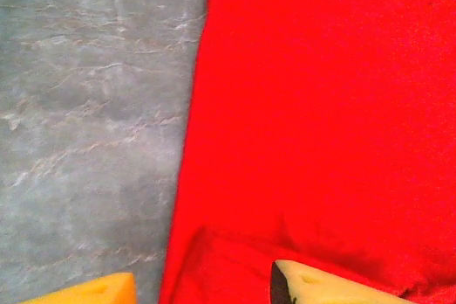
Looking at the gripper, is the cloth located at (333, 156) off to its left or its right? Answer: Right.
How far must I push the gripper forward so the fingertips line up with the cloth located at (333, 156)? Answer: 12.4 cm.
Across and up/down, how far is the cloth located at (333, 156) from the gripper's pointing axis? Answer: 8.2 cm to the right, 2.4 cm down.
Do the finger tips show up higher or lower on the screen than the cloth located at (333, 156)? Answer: Lower.
